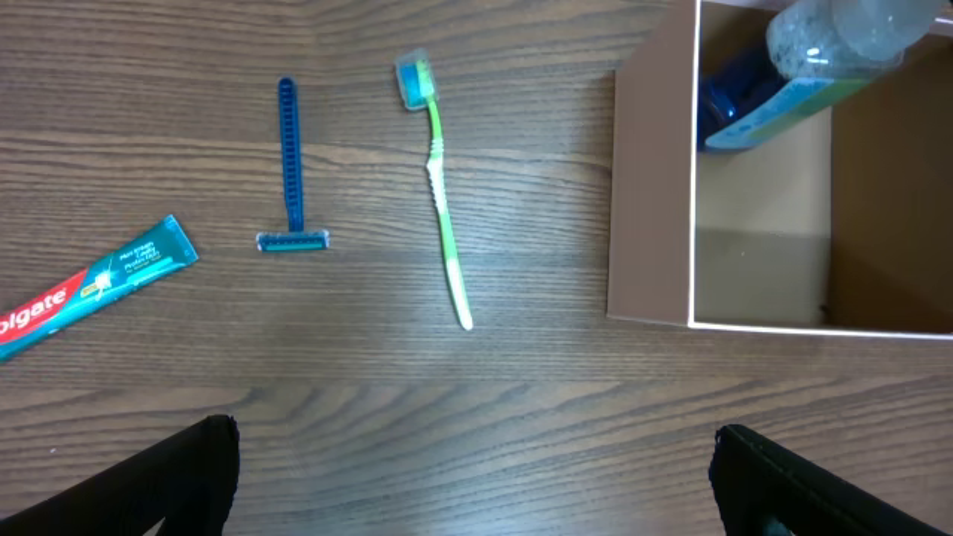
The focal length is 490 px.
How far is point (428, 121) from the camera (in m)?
0.335
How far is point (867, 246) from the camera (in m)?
0.349
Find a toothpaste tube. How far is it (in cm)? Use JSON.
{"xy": [157, 253], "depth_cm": 29.5}
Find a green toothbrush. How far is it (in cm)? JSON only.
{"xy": [414, 76], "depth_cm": 32.3}
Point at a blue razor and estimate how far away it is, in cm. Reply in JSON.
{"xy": [295, 240], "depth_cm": 30.6}
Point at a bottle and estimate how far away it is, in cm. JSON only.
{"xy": [836, 42], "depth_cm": 24.0}
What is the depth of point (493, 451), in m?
0.329
